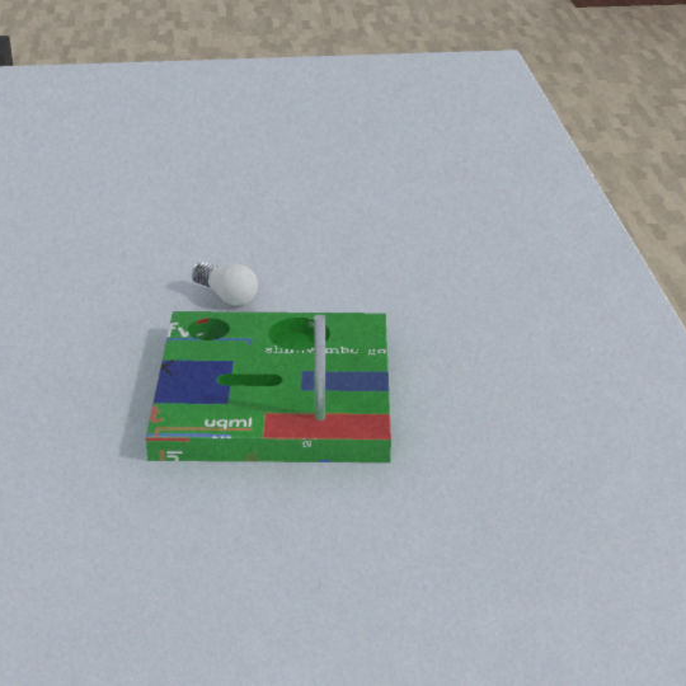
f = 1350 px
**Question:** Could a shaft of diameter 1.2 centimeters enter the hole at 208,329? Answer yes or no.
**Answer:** yes

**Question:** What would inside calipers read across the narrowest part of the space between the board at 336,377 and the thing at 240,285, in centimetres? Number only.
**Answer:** 1.9

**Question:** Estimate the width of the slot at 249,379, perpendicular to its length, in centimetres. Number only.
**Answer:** 1.0

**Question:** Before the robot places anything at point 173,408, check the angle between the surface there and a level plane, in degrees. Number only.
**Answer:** 0

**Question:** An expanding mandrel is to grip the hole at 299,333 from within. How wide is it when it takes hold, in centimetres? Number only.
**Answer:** 3.0

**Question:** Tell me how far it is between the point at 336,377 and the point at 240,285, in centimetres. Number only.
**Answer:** 9.3

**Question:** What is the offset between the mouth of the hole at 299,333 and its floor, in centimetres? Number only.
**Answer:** 0.9

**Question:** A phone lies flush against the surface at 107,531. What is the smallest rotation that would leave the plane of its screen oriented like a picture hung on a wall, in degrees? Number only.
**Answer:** 90

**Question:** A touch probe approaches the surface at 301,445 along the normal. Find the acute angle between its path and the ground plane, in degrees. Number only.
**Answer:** 1

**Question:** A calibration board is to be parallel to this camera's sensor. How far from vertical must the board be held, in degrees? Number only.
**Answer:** 33

